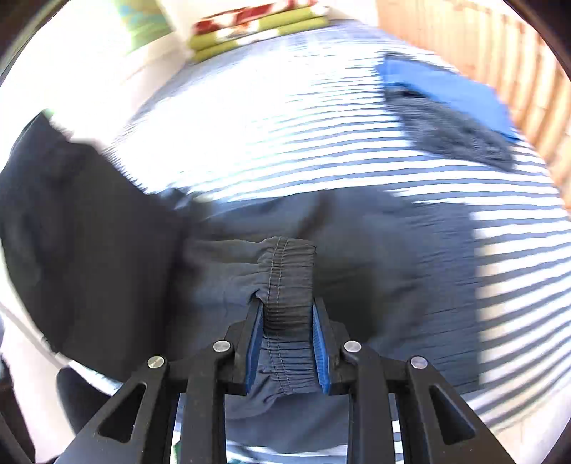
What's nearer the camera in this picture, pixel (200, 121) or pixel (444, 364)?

pixel (444, 364)

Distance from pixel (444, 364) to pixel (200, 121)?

56.7 centimeters

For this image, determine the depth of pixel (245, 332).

8.4 centimeters

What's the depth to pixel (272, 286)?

11.7 centimeters

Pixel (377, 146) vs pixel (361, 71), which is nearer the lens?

pixel (377, 146)

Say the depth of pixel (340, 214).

21.1 centimeters

